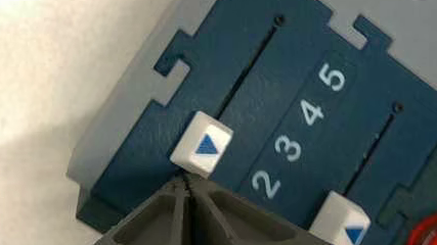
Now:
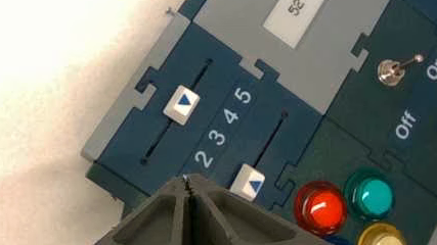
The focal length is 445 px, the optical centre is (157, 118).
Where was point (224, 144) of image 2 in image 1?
[300, 159]
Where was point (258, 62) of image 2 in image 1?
[359, 21]
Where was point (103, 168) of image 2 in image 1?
[105, 205]
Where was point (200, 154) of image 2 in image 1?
[260, 176]
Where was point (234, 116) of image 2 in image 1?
[318, 113]
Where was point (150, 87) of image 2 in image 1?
[180, 65]
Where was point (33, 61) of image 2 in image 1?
[3, 12]
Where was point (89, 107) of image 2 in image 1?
[87, 79]
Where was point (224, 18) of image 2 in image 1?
out of view
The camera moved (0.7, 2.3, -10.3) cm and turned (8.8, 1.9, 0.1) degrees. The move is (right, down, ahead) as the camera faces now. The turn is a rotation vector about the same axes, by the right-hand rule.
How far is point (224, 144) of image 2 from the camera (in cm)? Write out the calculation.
Match in image 1: (300, 159)
Lens distortion: small
Corrected for the turn = (300, 159) rotated by (-8.8, -1.9, -0.1) degrees = (288, 228)
Shift in y = 228 - 144 = 84 px
Pixels from centre = 228 - 118 = 110 px
Depth = (focal length × move down - pixels from centre × move ahead) / shift = (445 × 2.3 - 110 × (-10.3)) / 84 = (1023.5 - (-1133)) / 84 = 2156.5 / 84 = 25.7 cm
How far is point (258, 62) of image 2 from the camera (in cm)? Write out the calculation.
Match in image 1: (359, 21)
Lens distortion: small
Corrected for the turn = (359, 21) rotated by (-8.8, -1.9, -0.1) degrees = (337, 91)
Shift in x = 337 - 258 = 79 px
Pixels from centre = 337 - 157 = 180 px
Depth = (focal length × move right - pixels from centre × move ahead) / shift = (445 × 0.7 - 180 × (-10.3)) / 79 = (311.5 - (-1854)) / 79 = 2165.5 / 79 = 27.4 cm
